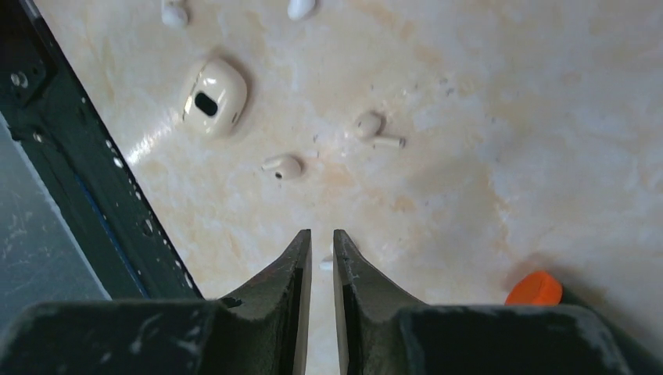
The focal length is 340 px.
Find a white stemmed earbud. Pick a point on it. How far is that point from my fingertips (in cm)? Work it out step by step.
Where the fingertips would meet: pixel (322, 236), depth ≈ 14.9 cm
White stemmed earbud: pixel (367, 125), depth ≈ 20.1 cm
Ahead = object depth - fingertip depth = 20.1 - 14.9 = 5.2 cm
Right of the fingertips ≈ 2.5 cm
Down from the fingertips ≈ -5.9 cm
Distance = √(ahead² + right² + down²) = √(5.2² + 2.5² + (-5.9)²) = 8.3 cm
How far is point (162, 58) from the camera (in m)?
0.259
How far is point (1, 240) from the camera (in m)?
0.412
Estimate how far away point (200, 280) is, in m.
0.306
